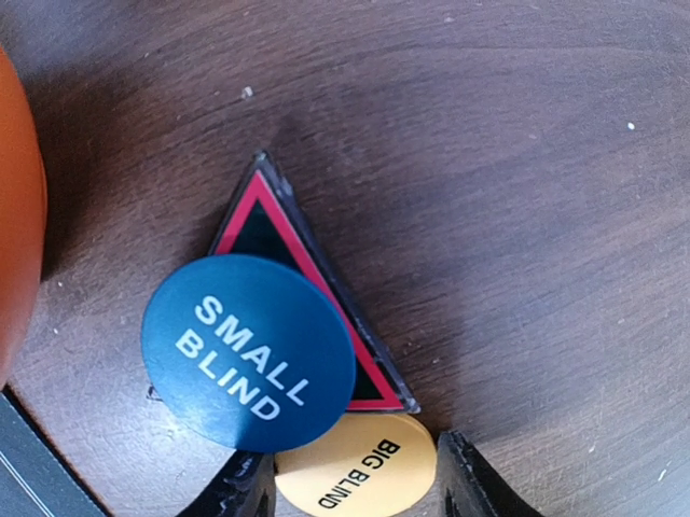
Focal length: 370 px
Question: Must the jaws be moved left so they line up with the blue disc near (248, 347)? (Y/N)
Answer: Y

